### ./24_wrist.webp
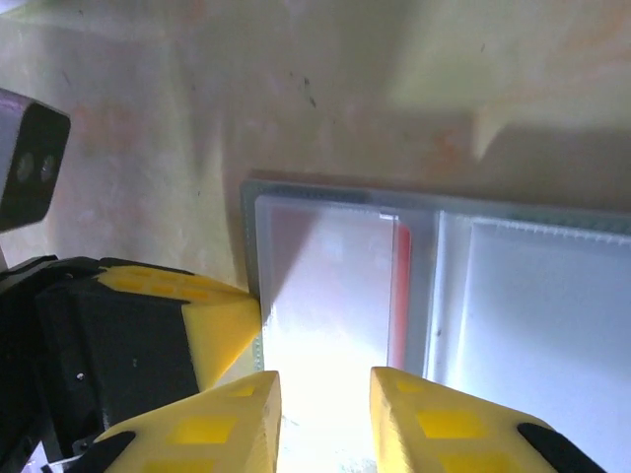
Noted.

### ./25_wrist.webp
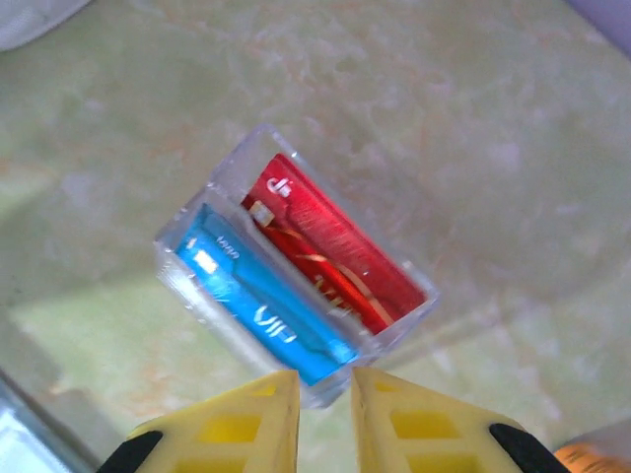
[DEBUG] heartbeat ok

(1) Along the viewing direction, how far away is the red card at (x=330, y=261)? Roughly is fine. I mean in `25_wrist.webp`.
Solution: About 16 cm.
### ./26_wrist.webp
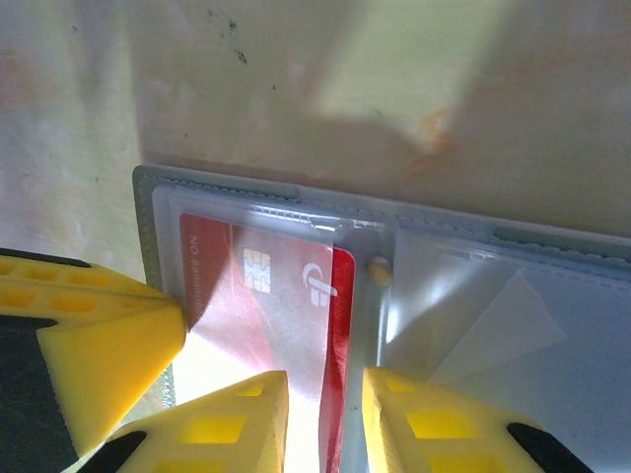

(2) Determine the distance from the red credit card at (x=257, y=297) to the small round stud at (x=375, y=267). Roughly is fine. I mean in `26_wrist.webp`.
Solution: About 4 cm.
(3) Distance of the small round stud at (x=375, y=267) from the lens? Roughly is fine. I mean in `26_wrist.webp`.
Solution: About 8 cm.
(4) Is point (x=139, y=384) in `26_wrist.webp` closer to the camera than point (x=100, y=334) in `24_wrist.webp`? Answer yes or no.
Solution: Yes.
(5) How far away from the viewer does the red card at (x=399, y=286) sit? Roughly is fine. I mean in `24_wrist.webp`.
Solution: About 12 cm.
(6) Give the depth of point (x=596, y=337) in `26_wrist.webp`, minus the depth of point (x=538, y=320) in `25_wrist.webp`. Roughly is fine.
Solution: -15 cm.
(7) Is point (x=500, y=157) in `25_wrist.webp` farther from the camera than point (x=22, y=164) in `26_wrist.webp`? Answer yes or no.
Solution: Yes.
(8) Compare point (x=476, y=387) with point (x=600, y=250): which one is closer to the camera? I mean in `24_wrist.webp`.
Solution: Point (x=600, y=250).
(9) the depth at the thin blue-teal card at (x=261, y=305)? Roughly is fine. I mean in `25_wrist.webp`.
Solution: About 17 cm.
